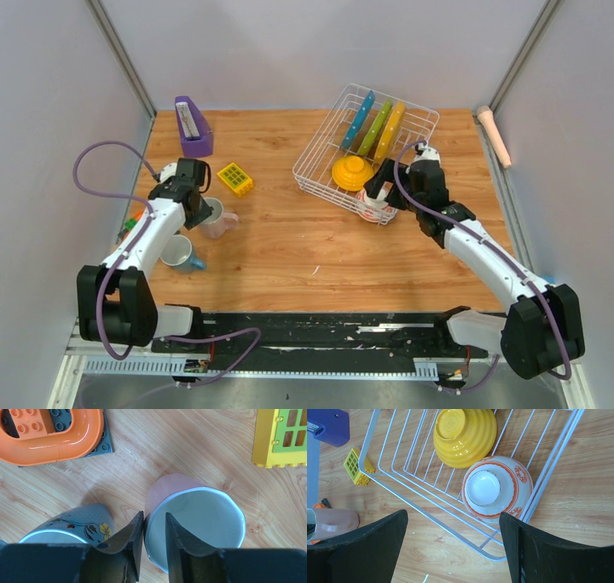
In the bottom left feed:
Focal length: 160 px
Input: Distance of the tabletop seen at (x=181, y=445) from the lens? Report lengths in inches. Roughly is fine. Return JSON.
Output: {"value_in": 8}
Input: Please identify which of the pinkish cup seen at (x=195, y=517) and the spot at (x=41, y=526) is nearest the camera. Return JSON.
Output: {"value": "spot at (x=41, y=526)"}
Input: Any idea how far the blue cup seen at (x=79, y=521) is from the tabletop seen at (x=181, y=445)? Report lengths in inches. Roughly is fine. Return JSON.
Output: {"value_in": 6}
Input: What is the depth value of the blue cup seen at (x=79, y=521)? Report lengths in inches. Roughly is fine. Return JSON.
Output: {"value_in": 6}
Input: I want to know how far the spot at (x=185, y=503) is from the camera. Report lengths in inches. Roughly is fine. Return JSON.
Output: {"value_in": 8}
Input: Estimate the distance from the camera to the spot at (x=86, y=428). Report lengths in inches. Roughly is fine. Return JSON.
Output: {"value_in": 7}
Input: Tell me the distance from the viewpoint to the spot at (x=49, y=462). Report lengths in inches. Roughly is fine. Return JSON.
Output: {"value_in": 7}
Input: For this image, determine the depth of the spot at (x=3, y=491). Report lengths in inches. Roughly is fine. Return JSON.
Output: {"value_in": 9}
